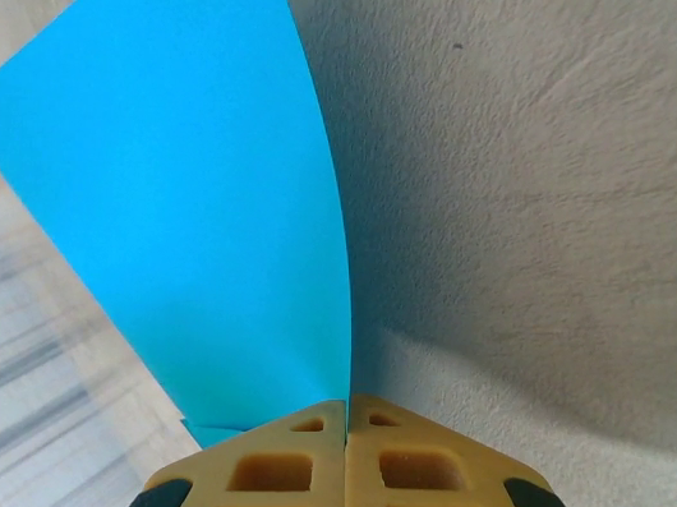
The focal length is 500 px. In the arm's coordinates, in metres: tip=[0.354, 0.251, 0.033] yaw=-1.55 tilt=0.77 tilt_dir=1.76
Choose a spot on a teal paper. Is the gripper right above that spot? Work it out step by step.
Teal paper: at (153, 127)
Where the gripper would land: (420, 358)
Offset right in the picture ≈ -0.049 m
Offset up in the picture ≈ 0.045 m
Picture right, in the arm's axes = (cos(yaw), sin(yaw)) = (cos(-1.55), sin(-1.55)) = (0.021, -1.000)
Picture up, in the arm's axes = (-sin(yaw), cos(yaw)) = (1.000, 0.021)
Move = offset right * picture right + offset up * picture up = -0.049 * (0.021, -1.000) + 0.045 * (1.000, 0.021) = (0.044, 0.050) m
Target = tip + move = (0.354, 0.251) + (0.044, 0.050) = (0.398, 0.301) m
Distance to move = sqrt(0.044^2 + 0.050^2) = 0.067 m
Lined up (within 0.02 m)? 0.067 >= 0.02, so no
